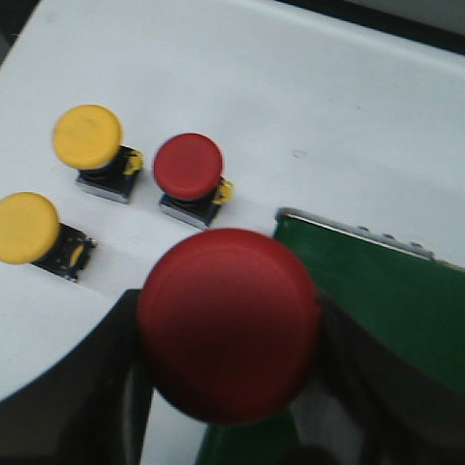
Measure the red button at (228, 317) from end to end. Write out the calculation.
Physical span ≈ 4.1 cm
Endpoints: (214, 421), (241, 230)
Span in the image = √((241 − 214)² + (421 − 230)²) = 193 px
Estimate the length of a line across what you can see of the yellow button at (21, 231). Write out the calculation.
Physical span ≈ 3.7 cm
Endpoints: (13, 194), (28, 262)
Span in the image = √((28 − 13)² + (262 − 194)²) = 70 px
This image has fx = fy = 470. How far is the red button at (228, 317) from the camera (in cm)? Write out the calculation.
Depth = focal length × physical span ÷ span in the image = 470 × 4.1 ÷ 193 = 10.0 cm
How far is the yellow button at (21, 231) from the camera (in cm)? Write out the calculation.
Depth = focal length × physical span ÷ span in the image = 470 × 3.7 ÷ 70 = 24.8 cm
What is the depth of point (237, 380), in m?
0.098
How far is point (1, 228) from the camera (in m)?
0.246
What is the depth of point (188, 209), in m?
0.290
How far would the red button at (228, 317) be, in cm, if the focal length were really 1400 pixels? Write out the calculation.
Depth = focal length × physical span ÷ span in the image = 1400 × 4.1 ÷ 193 = 29.7 cm
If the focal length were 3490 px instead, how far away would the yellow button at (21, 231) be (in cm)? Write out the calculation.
Depth = focal length × physical span ÷ span in the image = 3490 × 3.7 ÷ 70 = 184.5 cm
